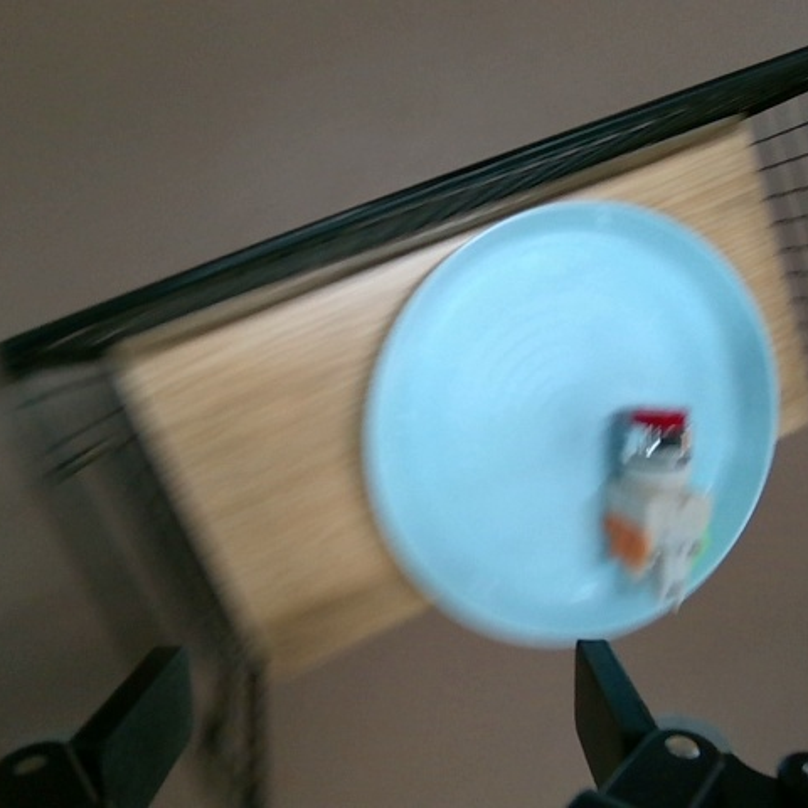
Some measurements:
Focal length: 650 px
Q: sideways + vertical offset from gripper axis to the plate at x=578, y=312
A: 75 mm to the right, 94 mm up.
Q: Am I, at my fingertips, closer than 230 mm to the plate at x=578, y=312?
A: Yes.
